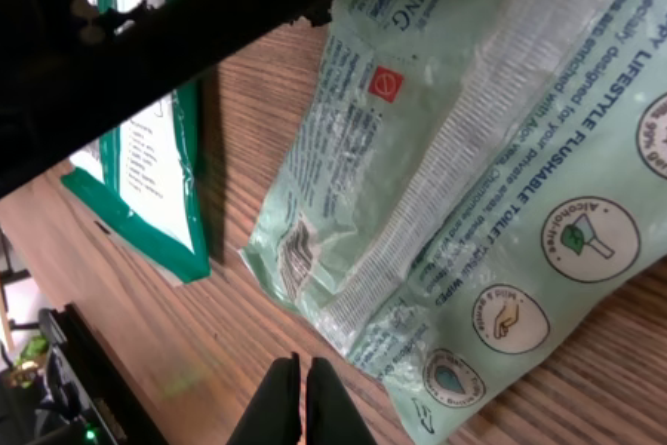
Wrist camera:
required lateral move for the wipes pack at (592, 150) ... right
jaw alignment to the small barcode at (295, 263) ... 0.2 cm left and 0.5 cm up
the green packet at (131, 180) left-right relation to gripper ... left
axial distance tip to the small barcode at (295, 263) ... 3.6 cm
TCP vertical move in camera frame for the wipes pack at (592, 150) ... up
